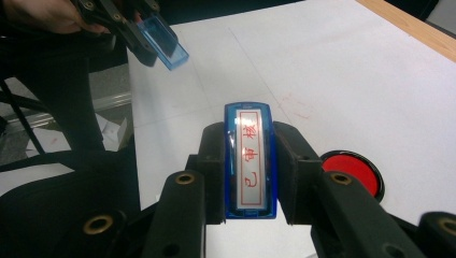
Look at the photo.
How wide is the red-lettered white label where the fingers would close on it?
1.0 cm
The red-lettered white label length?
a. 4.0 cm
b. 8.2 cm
a
